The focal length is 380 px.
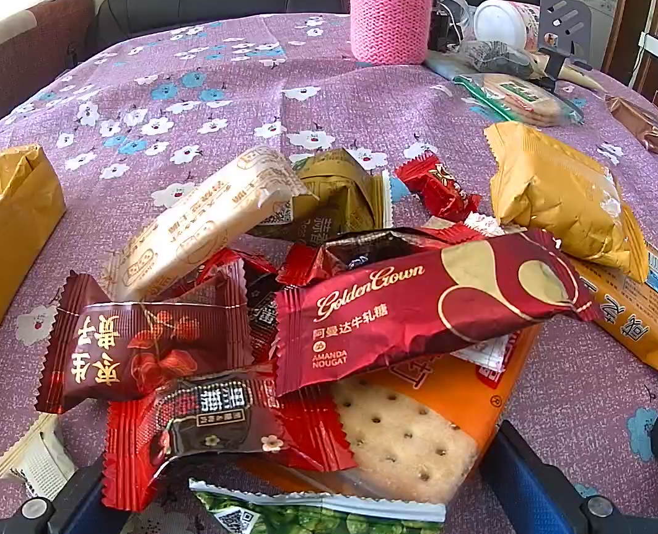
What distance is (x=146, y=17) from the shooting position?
1.12m

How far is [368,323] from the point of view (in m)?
0.09

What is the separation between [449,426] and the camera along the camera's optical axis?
92 millimetres

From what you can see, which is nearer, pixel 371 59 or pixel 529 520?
pixel 529 520

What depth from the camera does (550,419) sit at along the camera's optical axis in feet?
0.36

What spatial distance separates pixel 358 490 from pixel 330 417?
2.0 cm

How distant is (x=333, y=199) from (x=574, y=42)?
0.35 metres

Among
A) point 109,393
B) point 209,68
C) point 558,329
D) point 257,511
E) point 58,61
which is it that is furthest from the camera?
point 58,61

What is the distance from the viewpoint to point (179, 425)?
80 millimetres

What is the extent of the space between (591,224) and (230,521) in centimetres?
15.6

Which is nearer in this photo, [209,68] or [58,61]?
[209,68]

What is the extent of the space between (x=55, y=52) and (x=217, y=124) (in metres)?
1.55

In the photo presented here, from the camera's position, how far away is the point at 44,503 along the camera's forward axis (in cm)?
5.8

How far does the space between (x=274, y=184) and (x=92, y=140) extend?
0.21m

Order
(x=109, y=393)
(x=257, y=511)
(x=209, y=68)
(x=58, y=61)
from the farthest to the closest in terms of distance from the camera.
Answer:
(x=58, y=61) > (x=209, y=68) > (x=109, y=393) > (x=257, y=511)

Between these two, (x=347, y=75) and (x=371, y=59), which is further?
(x=371, y=59)

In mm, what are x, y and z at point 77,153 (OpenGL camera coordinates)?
(-189, 93, -237)

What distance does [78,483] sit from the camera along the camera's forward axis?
0.226 feet

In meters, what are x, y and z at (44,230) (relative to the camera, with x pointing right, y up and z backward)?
(-0.153, 0.025, -0.166)

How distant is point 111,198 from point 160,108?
0.11 meters

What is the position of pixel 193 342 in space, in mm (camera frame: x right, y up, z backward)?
(-38, -21, -102)

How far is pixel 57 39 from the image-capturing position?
42.00 inches

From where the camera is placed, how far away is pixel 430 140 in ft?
0.73
